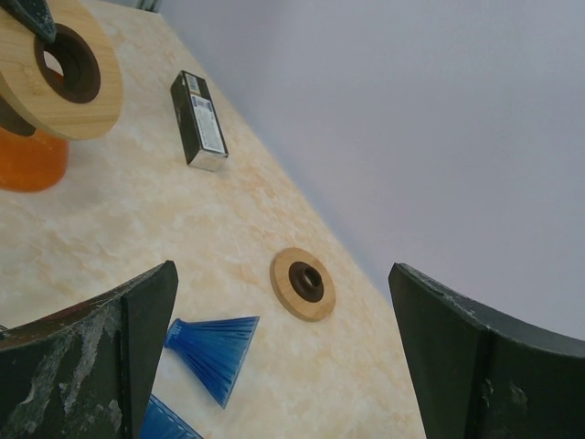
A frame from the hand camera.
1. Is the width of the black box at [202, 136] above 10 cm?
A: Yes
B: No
B
